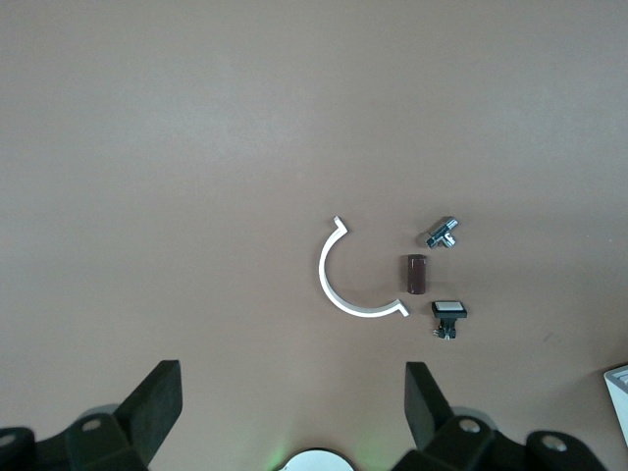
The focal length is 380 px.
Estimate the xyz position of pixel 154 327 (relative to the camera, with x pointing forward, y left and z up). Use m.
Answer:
(0.689, 0.296, -0.159)

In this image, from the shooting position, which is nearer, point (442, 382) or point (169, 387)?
point (169, 387)

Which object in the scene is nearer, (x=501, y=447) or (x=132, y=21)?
(x=501, y=447)

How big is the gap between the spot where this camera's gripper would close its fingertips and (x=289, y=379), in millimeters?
561

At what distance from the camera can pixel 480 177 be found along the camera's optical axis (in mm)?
595

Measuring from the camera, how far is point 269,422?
71.1 centimetres

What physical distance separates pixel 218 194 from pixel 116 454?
56.9cm

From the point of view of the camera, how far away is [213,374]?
69.9 centimetres

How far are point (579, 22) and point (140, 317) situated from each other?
2.771 ft

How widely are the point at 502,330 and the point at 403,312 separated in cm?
17.8

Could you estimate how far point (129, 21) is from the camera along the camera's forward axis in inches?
23.18

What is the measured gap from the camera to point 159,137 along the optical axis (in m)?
0.621

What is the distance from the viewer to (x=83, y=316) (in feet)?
2.281

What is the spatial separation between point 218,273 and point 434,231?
1.216ft

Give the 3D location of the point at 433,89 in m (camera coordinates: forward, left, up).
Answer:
(0.575, -0.176, 0.228)

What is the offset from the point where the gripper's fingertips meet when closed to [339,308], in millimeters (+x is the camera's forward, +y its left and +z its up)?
(492, -48, -56)

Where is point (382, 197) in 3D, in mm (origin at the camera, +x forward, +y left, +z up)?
(613, -105, 68)

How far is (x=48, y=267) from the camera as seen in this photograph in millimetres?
681

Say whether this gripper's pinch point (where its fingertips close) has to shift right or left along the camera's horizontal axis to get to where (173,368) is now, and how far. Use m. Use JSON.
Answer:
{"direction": "left", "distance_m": 0.045}

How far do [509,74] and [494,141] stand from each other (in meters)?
0.100

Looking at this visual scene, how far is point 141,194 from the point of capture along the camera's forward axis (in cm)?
64.2

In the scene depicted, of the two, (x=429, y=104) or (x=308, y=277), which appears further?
(x=308, y=277)

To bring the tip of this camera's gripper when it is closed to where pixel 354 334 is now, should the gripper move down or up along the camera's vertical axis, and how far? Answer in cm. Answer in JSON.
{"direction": "down", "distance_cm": 10.2}

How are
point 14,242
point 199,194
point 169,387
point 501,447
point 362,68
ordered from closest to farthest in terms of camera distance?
point 501,447 < point 169,387 < point 362,68 < point 199,194 < point 14,242

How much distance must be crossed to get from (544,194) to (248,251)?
1.591ft

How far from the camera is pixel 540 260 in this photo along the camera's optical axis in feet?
2.016

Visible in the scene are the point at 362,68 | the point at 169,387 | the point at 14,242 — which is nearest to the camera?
the point at 169,387
